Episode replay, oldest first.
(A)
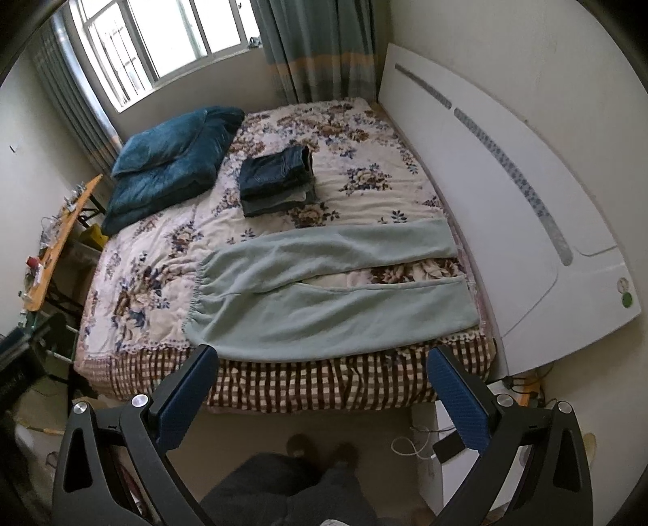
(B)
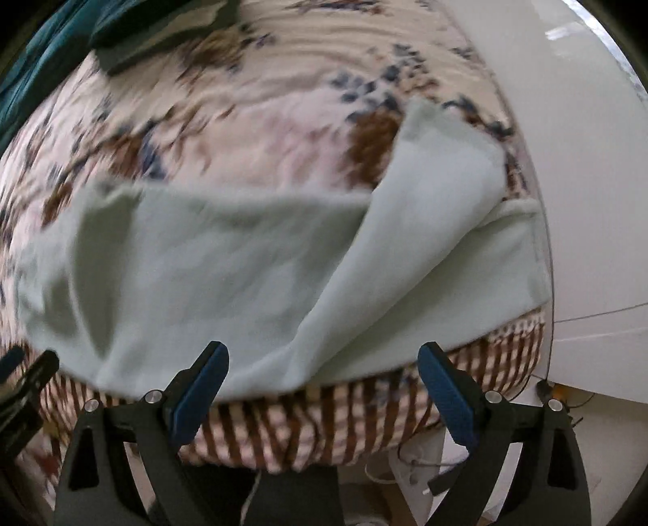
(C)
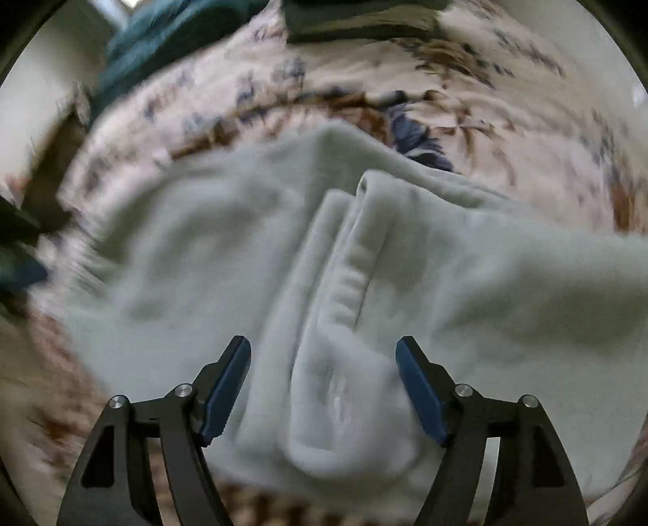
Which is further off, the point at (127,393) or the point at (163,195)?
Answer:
The point at (163,195).
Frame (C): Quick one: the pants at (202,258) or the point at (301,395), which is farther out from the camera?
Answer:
The pants at (202,258).
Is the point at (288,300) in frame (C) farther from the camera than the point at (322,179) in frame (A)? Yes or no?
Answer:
No.
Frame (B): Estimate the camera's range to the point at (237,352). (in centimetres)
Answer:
19.2 centimeters.
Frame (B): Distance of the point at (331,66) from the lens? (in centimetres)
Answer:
20.6 centimeters.
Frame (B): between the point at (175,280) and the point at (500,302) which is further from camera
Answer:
The point at (500,302).
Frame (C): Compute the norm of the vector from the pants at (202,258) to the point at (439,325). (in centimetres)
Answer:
17.9 centimeters.
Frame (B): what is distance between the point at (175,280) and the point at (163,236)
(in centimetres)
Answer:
4.2 centimeters.
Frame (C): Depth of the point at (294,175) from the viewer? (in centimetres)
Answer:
19.3 centimeters.
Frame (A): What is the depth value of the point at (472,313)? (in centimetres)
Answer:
66.2 centimeters.
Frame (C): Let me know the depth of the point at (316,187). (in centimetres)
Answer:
18.6 centimeters.
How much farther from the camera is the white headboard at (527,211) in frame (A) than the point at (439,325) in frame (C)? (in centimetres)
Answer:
40.8 centimeters.
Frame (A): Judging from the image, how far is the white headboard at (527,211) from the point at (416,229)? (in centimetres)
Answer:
40.3 centimeters.
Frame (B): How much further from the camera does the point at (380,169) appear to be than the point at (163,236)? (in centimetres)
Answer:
3.4 centimeters.
